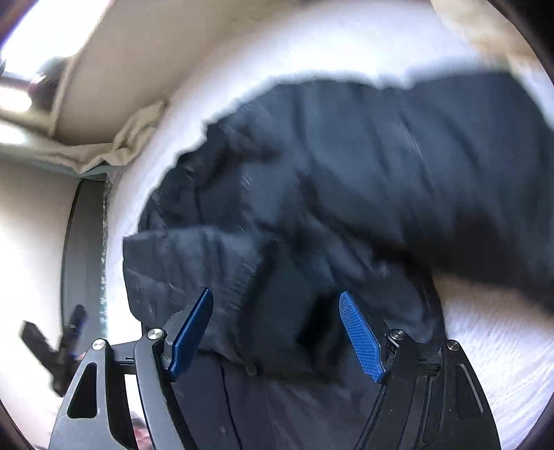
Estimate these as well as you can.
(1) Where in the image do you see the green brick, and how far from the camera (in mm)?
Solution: Not in the image.
